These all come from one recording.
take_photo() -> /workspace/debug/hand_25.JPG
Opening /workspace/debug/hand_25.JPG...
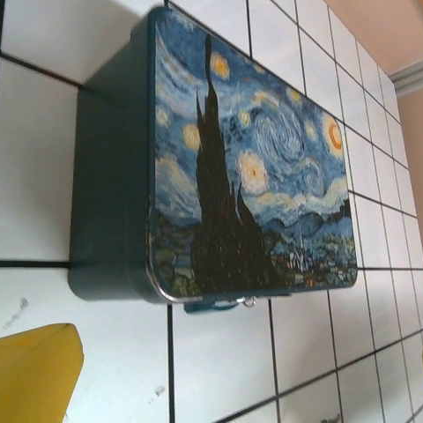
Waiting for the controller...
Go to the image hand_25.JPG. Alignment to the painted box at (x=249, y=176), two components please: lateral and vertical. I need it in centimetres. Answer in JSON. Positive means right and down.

{"right_cm": -0.1, "down_cm": -1.1}

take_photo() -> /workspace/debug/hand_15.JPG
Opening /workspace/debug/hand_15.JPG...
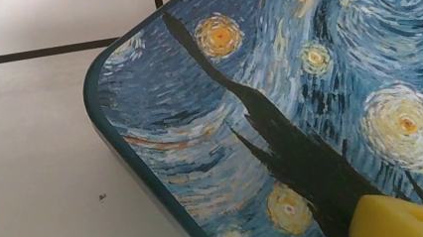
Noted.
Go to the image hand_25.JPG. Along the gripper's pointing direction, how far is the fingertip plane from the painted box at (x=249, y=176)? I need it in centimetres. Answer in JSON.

{"estimate_cm": 9.5}

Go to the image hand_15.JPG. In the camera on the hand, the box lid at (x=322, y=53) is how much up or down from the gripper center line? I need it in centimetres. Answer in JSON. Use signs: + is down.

{"down_cm": -3.0}

